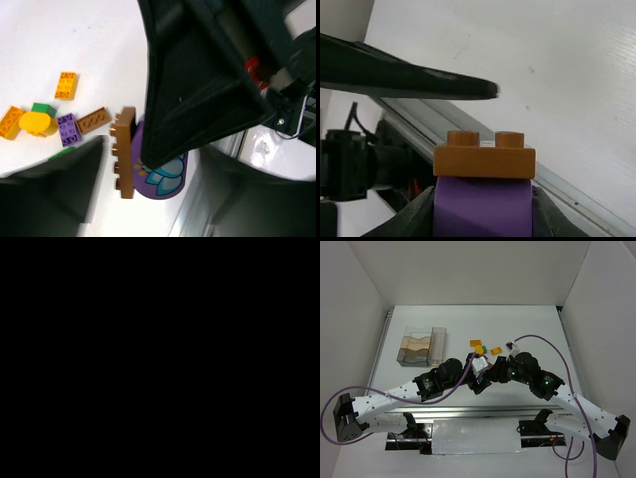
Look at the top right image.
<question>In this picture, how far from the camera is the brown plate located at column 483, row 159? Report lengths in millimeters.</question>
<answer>The depth is 124 millimeters.</answer>
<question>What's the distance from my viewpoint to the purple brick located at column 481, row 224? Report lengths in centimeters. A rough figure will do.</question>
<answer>That's 12 centimeters.</answer>
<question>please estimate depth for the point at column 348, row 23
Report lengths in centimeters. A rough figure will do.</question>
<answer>It's 74 centimeters away.</answer>
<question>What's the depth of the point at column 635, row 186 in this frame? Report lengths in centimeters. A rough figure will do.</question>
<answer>The camera is 33 centimeters from the point at column 635, row 186.</answer>
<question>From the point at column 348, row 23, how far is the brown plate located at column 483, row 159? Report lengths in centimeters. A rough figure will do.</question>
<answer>Just about 68 centimeters.</answer>
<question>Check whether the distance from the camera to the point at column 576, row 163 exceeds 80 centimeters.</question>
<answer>Nope</answer>
